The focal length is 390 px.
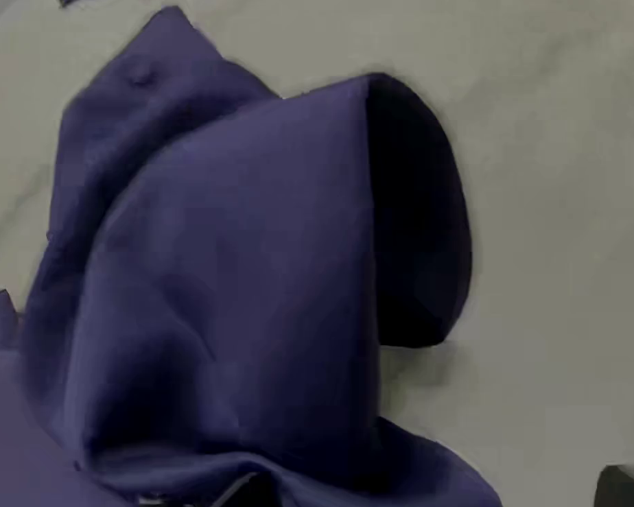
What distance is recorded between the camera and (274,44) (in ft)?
0.757

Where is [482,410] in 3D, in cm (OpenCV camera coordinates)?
(5.4, 5.3, 11.5)

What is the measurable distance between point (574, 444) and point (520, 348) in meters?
0.040

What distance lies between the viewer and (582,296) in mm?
123

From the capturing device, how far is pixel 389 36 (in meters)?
0.215

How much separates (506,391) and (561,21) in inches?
9.87

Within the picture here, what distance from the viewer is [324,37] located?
0.738 feet

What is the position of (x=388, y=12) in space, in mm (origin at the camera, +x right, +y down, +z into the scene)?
(36, -162, 229)

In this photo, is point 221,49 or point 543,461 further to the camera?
point 221,49

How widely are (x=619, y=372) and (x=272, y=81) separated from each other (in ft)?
0.730

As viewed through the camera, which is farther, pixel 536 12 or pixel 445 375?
pixel 536 12

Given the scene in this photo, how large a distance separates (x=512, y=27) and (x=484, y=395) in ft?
0.744

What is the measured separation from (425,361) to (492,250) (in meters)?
0.051

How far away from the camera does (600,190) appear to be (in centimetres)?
14.1

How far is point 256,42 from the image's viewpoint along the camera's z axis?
237 millimetres

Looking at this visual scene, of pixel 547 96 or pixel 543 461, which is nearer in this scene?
pixel 543 461

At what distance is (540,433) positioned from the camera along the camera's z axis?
0.348 feet

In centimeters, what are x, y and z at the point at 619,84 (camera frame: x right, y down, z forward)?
(16.8, -10.9, 17.0)

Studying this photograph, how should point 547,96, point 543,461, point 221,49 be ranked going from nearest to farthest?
point 543,461, point 547,96, point 221,49

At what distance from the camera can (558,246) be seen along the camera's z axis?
0.134m

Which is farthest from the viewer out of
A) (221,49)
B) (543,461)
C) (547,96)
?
(221,49)

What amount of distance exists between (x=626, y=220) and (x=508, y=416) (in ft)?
0.338

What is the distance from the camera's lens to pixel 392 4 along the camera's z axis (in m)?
0.234
